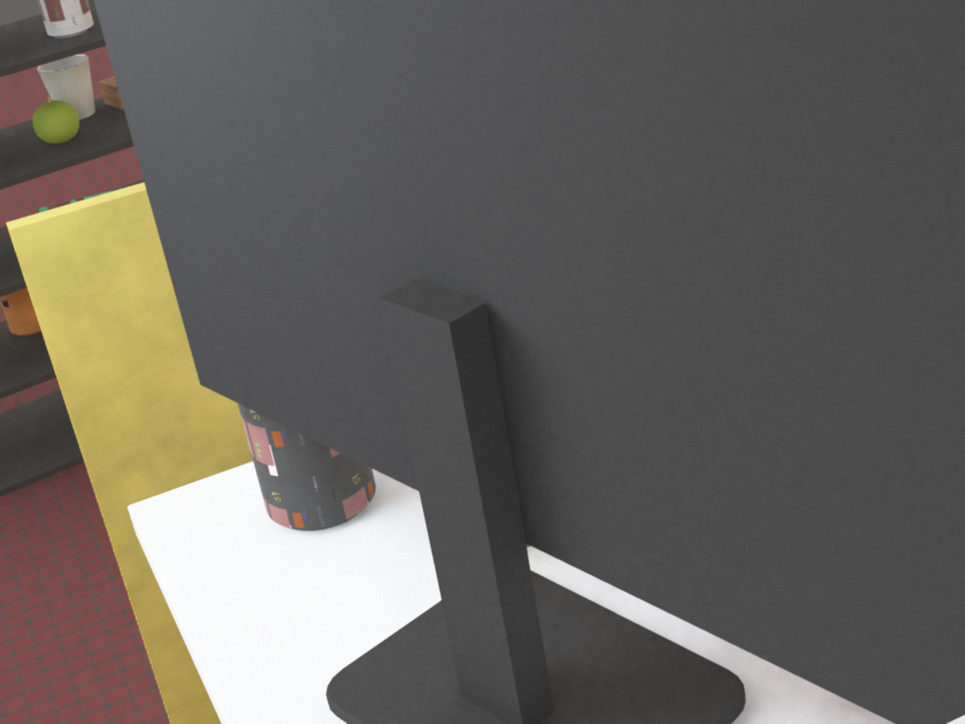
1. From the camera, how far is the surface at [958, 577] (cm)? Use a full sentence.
In camera coordinates, the surface at [958, 577] has a depth of 61.0 cm.
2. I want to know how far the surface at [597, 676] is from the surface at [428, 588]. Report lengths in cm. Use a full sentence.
The actual distance between the surface at [597, 676] and the surface at [428, 588] is close to 16.4 cm.
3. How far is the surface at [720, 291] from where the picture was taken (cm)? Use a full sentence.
The distance between the lens and the surface at [720, 291] is 64.0 cm.
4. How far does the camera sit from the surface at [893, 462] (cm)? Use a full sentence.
The distance from the camera to the surface at [893, 462] is 61.0 cm.
